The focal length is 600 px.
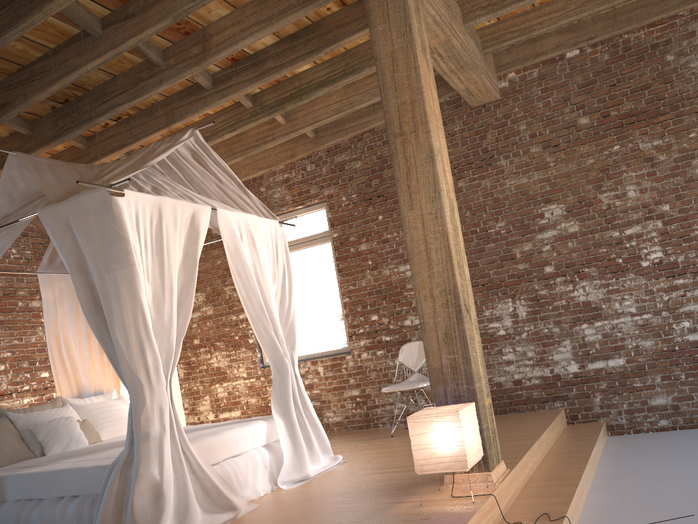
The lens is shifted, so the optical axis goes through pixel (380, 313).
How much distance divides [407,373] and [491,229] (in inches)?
68.0

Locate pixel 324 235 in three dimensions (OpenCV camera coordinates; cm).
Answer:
(-64, -92, 705)

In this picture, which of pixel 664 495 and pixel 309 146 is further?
pixel 309 146

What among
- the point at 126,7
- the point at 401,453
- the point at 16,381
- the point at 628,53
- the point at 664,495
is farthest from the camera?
the point at 16,381

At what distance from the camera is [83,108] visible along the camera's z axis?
17.0ft

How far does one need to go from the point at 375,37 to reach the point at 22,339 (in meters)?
5.17

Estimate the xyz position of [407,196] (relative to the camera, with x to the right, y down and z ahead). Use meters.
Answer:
(0.18, -0.73, 3.70)

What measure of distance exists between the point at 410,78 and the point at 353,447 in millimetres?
3413

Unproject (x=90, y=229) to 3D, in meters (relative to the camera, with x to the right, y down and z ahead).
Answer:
(-1.72, -0.50, 3.59)

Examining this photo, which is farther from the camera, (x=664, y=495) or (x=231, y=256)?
(x=231, y=256)

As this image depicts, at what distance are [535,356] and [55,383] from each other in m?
4.54

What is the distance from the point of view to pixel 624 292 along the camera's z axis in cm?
564

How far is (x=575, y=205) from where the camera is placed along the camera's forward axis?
19.0 ft

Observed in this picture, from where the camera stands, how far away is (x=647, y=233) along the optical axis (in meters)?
5.54

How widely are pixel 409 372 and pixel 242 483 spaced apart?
2757mm

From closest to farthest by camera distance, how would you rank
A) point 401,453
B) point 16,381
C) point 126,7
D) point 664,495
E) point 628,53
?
point 664,495 < point 126,7 < point 401,453 < point 628,53 < point 16,381

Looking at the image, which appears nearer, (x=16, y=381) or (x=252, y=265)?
(x=252, y=265)

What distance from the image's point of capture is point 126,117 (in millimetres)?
5749

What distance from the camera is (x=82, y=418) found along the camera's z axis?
212 inches

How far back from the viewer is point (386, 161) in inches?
261

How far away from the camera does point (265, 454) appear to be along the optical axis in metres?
4.53

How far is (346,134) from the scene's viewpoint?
266 inches

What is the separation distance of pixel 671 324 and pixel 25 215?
5573 millimetres
